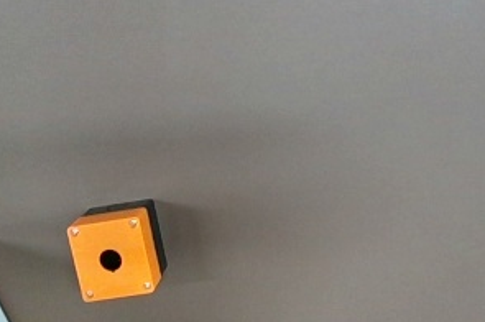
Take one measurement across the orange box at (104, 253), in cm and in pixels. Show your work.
Actual size ≈ 8.6 cm
Edges: (72, 260), (161, 243)
Apparent size = √((161 - 72)² + (260 - 243)²) = 91 px
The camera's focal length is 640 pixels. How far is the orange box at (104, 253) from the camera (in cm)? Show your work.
Distance from the camera = focal length × actual size / apparent size = 640 × 8.6 / 91 = 60.5 cm
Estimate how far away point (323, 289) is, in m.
0.676
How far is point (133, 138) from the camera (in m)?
0.657
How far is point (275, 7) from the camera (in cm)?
62.9
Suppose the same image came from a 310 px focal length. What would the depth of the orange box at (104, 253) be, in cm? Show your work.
Distance from the camera = focal length × actual size / apparent size = 310 × 8.6 / 91 = 29.3 cm
